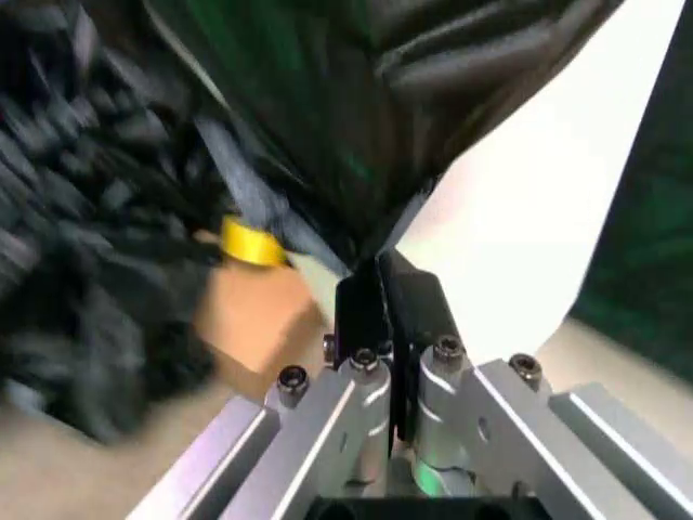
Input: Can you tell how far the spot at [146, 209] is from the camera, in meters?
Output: 0.648 meters or so.
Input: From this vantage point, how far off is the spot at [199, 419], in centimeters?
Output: 50.2 centimeters, roughly.
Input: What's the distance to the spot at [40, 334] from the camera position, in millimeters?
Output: 447 millimeters, roughly.
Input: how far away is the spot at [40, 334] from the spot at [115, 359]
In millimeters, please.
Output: approx 97 millimeters
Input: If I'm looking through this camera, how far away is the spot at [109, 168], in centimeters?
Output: Roughly 60.7 centimeters from the viewpoint.
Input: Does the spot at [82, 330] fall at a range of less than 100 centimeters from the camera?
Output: yes
